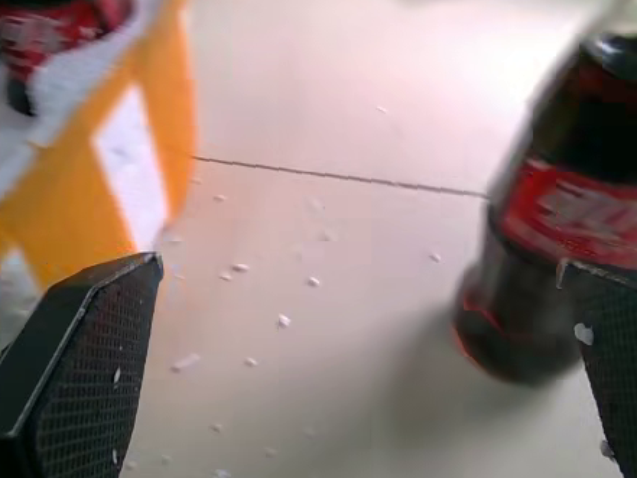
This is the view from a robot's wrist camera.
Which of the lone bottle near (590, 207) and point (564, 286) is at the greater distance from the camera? the lone bottle near (590, 207)
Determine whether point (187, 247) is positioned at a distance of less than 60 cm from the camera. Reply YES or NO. YES
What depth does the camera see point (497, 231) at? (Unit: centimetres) 20 cm
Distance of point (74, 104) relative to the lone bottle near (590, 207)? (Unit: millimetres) 169 mm
